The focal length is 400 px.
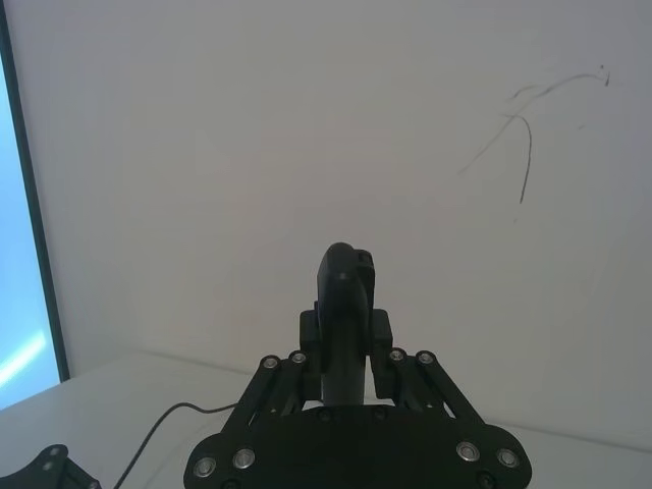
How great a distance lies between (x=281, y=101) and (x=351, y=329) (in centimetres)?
52.0

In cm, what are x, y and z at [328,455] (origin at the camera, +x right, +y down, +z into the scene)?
(0.0, 5.3, 10.0)

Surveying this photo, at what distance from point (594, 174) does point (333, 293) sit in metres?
0.455

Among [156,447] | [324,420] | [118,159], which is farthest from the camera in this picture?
[118,159]

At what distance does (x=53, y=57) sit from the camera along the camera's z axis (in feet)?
2.521

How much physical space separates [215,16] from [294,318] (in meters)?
0.498

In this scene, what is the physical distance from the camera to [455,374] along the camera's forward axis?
23.42 inches

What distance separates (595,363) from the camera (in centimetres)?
51.4

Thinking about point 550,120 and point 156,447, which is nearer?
point 550,120

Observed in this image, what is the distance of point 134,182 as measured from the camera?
2.498 ft

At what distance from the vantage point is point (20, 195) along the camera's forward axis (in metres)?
0.915

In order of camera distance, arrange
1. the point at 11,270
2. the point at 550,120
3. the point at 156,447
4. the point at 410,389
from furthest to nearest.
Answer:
the point at 11,270 → the point at 156,447 → the point at 550,120 → the point at 410,389

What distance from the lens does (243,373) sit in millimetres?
744

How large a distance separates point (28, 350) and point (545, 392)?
1191 mm

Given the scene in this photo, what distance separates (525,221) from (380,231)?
0.627 feet

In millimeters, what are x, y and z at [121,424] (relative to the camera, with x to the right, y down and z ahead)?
(-316, 276, 607)

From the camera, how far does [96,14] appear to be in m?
0.701

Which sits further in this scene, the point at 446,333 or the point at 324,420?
the point at 446,333

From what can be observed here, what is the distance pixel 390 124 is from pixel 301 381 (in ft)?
1.518

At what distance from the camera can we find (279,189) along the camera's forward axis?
63.8 cm

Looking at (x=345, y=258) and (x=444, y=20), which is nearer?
(x=345, y=258)

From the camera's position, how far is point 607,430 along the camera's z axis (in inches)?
20.82

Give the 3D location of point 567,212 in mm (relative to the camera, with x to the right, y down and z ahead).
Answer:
(292, -39, 484)
